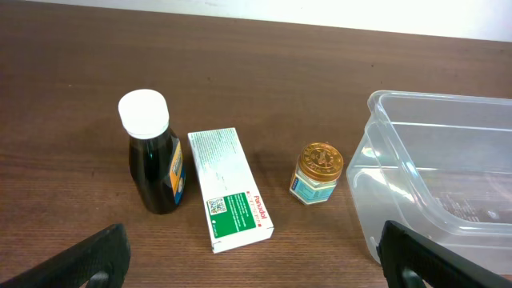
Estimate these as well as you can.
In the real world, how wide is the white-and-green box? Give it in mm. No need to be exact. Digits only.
48
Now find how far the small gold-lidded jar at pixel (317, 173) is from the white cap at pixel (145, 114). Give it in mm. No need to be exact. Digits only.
145
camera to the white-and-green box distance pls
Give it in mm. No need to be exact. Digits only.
228
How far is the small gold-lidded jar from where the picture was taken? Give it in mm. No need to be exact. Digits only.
227
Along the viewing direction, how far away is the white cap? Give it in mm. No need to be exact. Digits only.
171
